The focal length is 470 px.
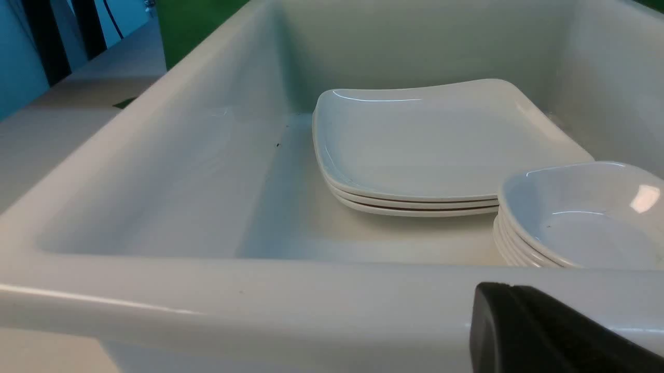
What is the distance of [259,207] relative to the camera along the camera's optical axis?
414 millimetres

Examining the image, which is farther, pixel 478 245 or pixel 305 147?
pixel 305 147

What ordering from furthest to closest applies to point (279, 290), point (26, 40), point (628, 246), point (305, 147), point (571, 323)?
point (26, 40) → point (305, 147) → point (628, 246) → point (279, 290) → point (571, 323)

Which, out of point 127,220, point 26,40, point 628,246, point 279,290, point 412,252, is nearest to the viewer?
point 279,290

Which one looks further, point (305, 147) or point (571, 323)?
point (305, 147)

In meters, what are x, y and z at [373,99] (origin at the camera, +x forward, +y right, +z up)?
(0.531, 0.044, 0.105)

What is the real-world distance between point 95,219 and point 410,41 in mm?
443

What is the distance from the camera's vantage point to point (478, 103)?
518 mm

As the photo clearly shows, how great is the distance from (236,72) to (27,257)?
0.263 m

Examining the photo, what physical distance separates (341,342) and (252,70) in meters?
0.353

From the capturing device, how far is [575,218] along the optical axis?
12.55 inches

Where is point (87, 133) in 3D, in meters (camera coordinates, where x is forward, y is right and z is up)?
(0.590, -0.308, 0.073)

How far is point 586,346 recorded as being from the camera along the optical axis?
0.291 ft

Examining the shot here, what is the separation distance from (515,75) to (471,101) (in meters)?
0.093

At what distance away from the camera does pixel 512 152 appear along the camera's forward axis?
1.440ft

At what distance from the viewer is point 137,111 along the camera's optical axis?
27.2 cm

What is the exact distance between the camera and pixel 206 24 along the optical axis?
57.2 cm

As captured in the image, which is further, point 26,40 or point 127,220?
point 26,40

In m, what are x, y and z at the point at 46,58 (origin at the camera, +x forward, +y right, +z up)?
(0.874, -0.535, 0.249)

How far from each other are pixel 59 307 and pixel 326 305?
86 millimetres

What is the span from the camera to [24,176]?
50.4 centimetres

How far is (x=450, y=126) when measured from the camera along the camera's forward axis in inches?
19.08

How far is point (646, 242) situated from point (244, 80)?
32.8 centimetres
